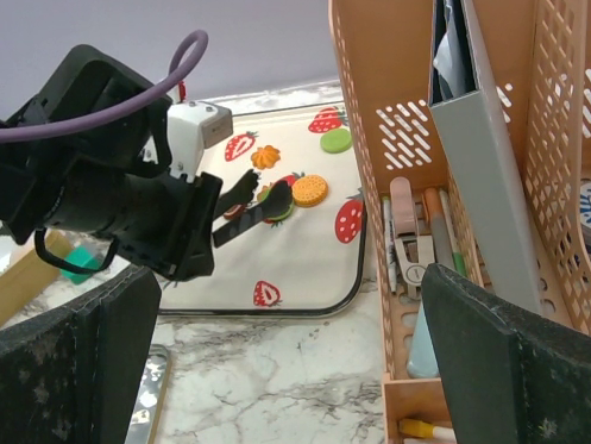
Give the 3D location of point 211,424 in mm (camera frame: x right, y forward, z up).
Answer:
(-80, 444, -191)

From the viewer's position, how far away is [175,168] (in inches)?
16.01

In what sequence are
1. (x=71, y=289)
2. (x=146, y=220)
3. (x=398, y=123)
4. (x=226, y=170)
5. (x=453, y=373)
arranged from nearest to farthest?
(x=453, y=373), (x=146, y=220), (x=398, y=123), (x=71, y=289), (x=226, y=170)

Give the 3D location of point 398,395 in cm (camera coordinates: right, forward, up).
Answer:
(7.7, 34.4, -12.8)

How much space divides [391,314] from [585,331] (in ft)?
0.53

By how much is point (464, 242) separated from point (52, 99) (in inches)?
13.65

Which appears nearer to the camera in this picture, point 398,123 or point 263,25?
point 398,123

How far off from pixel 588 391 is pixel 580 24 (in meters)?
0.31

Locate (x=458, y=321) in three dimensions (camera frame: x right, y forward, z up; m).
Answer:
(0.040, 0.114, -0.024)

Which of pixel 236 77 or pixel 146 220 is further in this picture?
pixel 236 77

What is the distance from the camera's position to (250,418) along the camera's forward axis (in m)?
0.44

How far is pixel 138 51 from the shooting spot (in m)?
0.79

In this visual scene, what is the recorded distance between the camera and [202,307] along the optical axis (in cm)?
53.1

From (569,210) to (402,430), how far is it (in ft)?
0.72

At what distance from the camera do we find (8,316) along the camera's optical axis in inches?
23.93

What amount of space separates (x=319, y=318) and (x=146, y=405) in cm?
19.4

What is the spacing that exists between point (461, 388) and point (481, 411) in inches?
0.49

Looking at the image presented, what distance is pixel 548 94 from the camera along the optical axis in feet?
1.22

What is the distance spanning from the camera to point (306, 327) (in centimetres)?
48.3

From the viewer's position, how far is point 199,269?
459mm

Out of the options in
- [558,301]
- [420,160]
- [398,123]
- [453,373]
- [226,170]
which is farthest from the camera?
[226,170]

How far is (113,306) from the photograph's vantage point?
0.12m

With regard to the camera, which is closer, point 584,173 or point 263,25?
point 584,173
